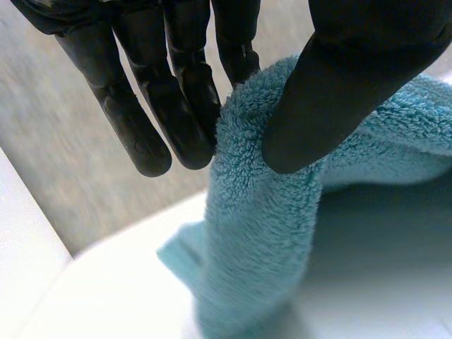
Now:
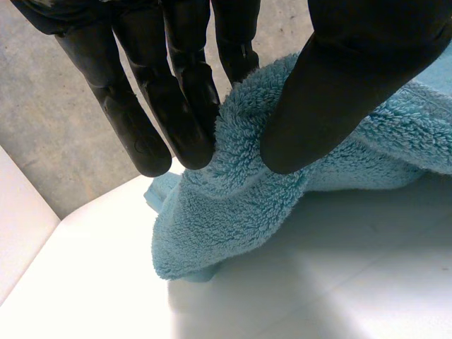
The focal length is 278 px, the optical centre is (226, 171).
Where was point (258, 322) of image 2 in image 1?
out of view
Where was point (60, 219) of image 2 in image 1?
[72, 255]
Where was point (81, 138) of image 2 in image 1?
[101, 175]
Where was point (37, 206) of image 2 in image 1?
[51, 244]
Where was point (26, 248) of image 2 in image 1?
[36, 292]
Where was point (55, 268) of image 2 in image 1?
[64, 321]
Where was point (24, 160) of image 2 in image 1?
[43, 196]
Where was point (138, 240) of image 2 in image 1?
[156, 297]
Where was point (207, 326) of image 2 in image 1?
out of view
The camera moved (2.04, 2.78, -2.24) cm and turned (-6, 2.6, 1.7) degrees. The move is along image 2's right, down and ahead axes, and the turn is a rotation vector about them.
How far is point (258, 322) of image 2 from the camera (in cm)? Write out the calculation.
In image 1: out of view, so can't triangulate
Estimated depth ≈ 17.4 cm
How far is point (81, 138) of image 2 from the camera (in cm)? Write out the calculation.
In image 1: (101, 175)
Lens distortion: small
Without the rotation = (101, 175) rotated by (6, -2.6, -1.7) degrees = (85, 150)
Disparity in y = 150 − 138 = 12 px
Pixels from centre = 150 − 171 = -21 px
Depth = (focal length × move down − pixels from centre × move ahead) / disparity = (278 × 2.78 − (-21) × (-2.24)) / 12 = (772.84 − 47.04) / 12 = 725.8 / 12 = 60.5 cm
